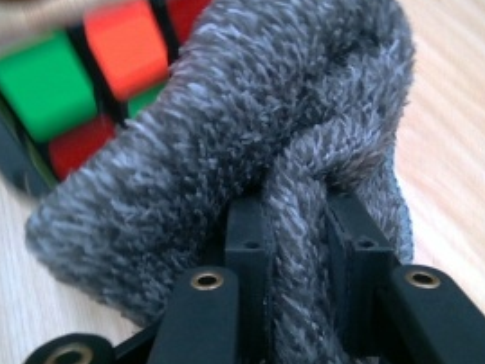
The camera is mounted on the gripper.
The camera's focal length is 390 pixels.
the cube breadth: 2.0 cm.
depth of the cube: 10.4 cm.
